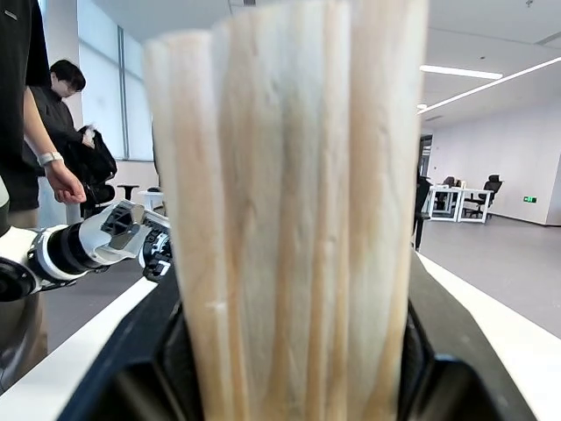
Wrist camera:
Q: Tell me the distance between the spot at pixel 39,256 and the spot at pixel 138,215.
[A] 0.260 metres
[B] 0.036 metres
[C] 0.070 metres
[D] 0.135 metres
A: D
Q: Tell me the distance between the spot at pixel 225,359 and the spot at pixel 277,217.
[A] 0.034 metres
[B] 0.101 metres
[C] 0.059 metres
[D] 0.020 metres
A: A
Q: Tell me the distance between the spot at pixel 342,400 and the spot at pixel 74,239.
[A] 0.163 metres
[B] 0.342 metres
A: B
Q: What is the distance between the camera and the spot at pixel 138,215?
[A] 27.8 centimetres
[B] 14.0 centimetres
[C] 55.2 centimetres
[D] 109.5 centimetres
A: A
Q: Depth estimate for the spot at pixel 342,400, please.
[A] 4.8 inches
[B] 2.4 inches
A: B
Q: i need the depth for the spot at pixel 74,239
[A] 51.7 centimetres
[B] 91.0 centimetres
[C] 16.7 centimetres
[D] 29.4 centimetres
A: D
